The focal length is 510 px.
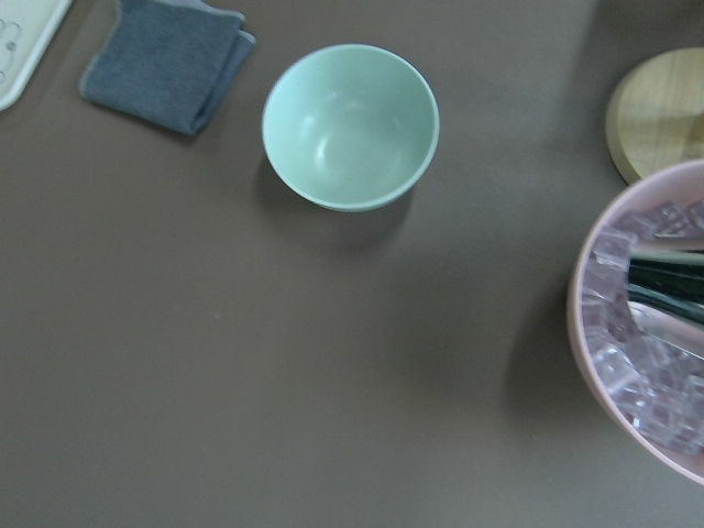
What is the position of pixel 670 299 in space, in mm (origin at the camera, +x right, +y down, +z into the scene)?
(192, 23, 308)

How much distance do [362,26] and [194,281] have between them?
0.902 feet

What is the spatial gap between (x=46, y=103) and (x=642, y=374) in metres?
0.546

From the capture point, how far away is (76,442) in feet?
1.327

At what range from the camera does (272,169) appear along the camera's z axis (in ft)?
1.454

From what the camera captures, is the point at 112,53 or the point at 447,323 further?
the point at 112,53

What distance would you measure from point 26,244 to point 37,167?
0.239 ft

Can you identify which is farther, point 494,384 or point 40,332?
point 40,332

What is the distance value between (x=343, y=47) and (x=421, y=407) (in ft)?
0.938

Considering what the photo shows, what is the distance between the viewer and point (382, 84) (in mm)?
413

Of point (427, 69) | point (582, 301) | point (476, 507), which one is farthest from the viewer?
point (427, 69)

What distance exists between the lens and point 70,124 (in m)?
0.470

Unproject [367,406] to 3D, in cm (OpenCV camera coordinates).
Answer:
(1.1, 11.1, 39.2)

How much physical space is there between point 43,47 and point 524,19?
17.83 inches

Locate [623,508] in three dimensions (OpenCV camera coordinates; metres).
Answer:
(0.193, 0.176, 0.362)

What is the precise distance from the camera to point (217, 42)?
1.527 ft

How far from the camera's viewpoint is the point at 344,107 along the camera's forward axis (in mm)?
435

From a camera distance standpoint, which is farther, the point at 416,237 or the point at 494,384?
the point at 416,237

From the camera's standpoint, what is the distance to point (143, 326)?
16.60 inches

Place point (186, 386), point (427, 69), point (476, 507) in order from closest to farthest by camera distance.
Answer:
point (476, 507)
point (186, 386)
point (427, 69)

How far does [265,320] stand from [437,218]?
0.538 ft

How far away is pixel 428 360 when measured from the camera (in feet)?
1.299

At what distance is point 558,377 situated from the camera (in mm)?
385
